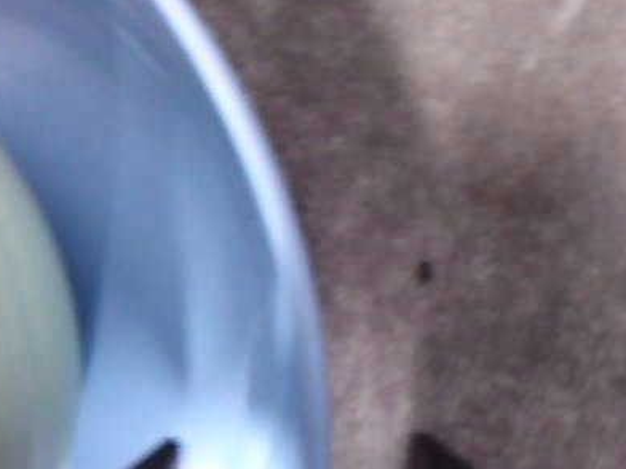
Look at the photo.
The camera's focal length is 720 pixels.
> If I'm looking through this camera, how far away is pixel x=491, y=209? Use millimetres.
about 110 millimetres
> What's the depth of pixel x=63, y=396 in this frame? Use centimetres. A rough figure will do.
about 11 centimetres
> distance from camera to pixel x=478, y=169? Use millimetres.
about 111 millimetres
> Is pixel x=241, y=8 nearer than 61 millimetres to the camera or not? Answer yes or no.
no
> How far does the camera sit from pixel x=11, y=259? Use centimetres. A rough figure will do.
about 10 centimetres
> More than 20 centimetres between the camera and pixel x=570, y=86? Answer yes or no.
no
